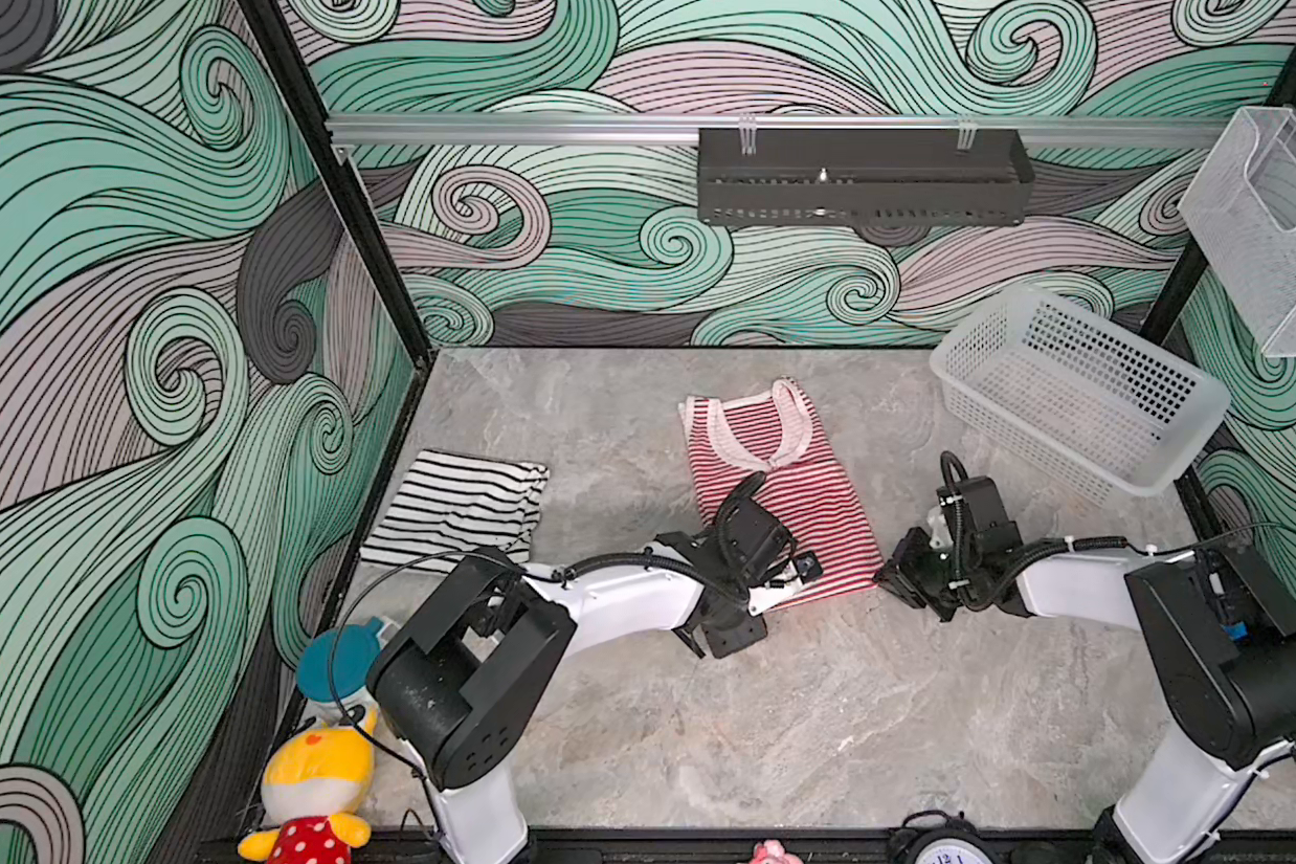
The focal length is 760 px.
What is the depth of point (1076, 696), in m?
0.877
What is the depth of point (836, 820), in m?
0.795
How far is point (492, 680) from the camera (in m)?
0.472
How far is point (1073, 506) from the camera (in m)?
1.047
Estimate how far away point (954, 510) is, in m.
0.787
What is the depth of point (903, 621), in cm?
93.7
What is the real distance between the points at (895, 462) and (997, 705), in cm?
35.5
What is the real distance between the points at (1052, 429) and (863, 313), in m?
0.340
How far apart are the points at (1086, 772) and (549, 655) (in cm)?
64.4
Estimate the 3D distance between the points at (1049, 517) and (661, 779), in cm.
60.3
